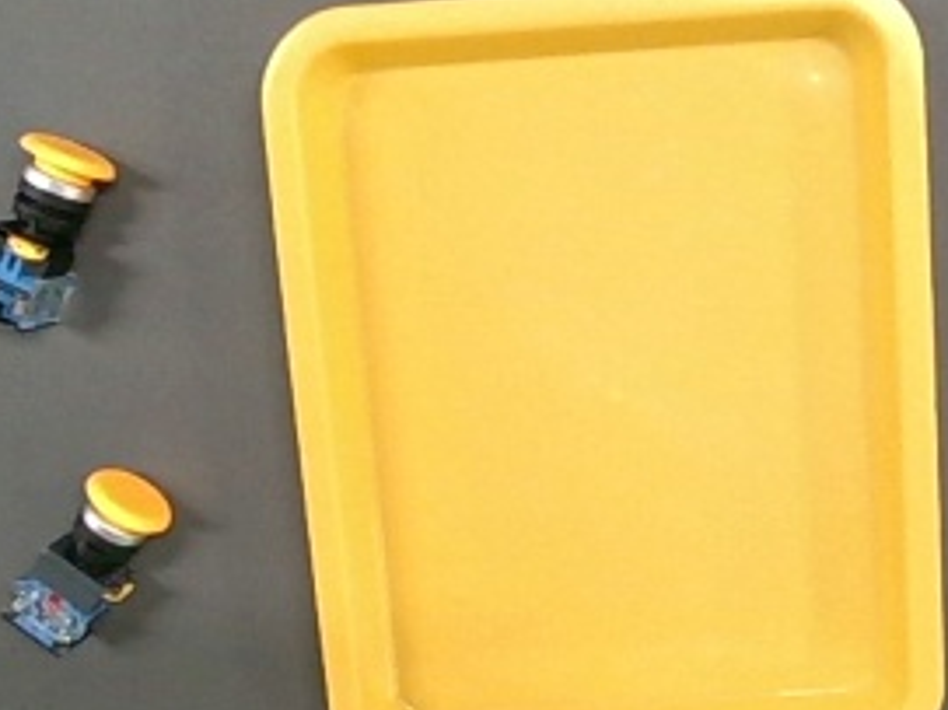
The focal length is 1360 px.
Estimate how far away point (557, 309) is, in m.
0.582
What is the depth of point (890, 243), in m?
0.559
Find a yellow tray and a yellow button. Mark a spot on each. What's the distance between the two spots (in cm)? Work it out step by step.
Yellow tray: pixel (606, 229), depth ≈ 57.6 cm
Yellow button: pixel (117, 494), depth ≈ 58.0 cm
Offset in the image plane ≈ 23.9 cm
Depth offset = 58.0 - 57.6 = 0.4 cm
Total distance = √(offset in the image plane² + depth offset²) = √(23.9² + 0.4²) = 23.9 cm
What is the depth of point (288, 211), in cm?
55.3
